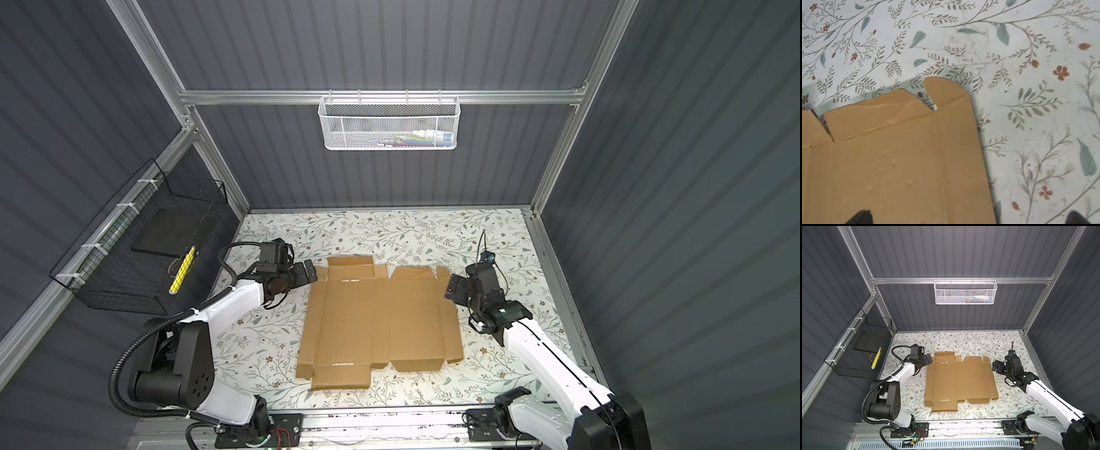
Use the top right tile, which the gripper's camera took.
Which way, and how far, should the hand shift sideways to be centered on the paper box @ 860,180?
13.9 cm left
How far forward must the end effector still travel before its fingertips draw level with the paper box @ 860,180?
about 14.0 cm
